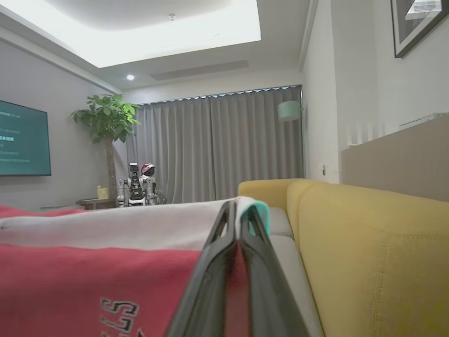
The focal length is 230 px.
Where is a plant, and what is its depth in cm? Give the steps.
Location: (109, 117)
Edges: (104, 94), (106, 138)
Size in pixels = sqrt((106 - 104)**2 + (138 - 94)**2) = 44 px
Actual size ~ 62.1 cm
Distance = focal length * actual size / size in pixels = 230 * 62.1 / 44 = 324.6 cm
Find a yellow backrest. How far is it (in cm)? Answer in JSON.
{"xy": [418, 263], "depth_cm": 35.2}
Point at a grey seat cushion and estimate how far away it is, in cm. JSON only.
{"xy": [281, 228], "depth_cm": 169.3}
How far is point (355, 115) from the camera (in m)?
1.609
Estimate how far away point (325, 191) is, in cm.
100.0
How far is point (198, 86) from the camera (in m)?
3.931
